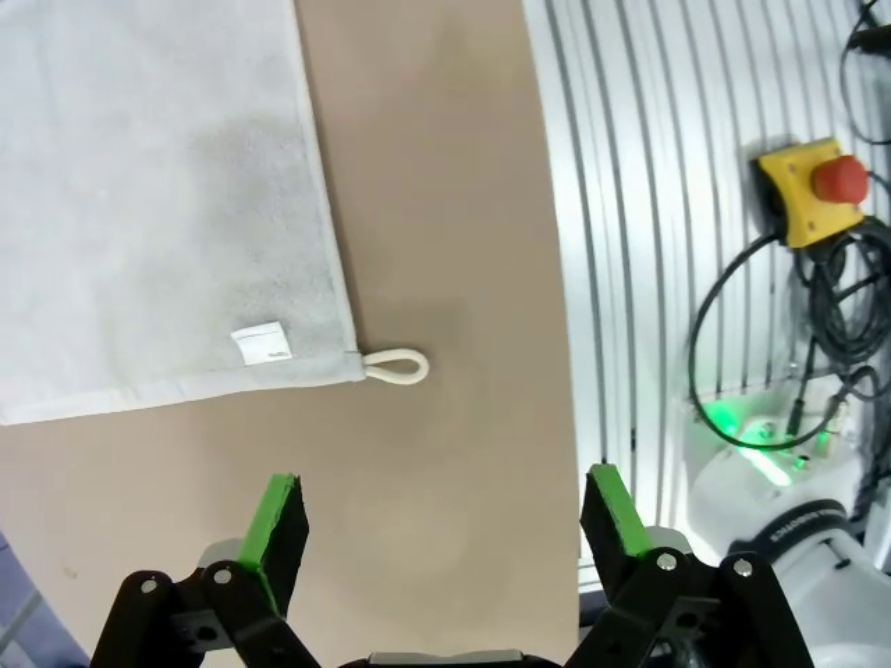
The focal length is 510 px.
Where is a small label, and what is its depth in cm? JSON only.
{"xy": [261, 344], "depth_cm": 28.8}
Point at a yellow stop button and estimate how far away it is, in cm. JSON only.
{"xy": [820, 188], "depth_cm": 30.1}
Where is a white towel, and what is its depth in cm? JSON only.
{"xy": [155, 195], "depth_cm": 25.9}
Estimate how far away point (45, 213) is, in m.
0.262
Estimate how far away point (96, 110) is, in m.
0.240
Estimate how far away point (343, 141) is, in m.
0.248
